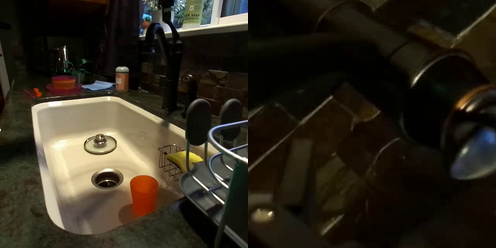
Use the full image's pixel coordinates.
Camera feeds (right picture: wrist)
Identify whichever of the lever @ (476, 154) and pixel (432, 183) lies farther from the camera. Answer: pixel (432, 183)
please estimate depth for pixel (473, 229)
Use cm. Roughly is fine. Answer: 35
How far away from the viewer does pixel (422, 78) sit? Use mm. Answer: 291
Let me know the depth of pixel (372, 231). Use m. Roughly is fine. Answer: 0.38
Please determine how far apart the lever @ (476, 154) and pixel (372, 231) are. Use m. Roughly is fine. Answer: 0.13
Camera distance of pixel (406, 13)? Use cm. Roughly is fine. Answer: 50
